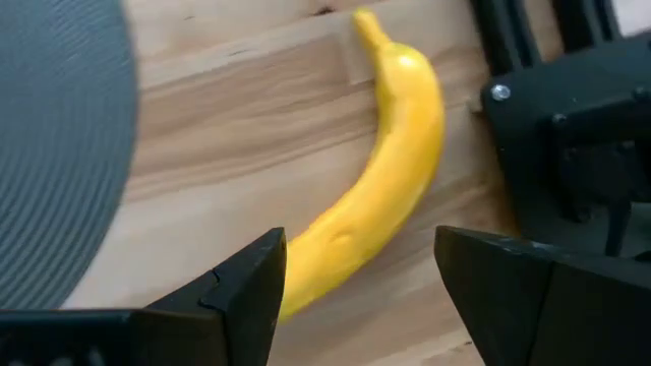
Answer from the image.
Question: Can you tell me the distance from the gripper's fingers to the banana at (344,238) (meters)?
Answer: 0.06 m

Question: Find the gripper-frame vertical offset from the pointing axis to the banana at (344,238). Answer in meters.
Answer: 0.03 m down

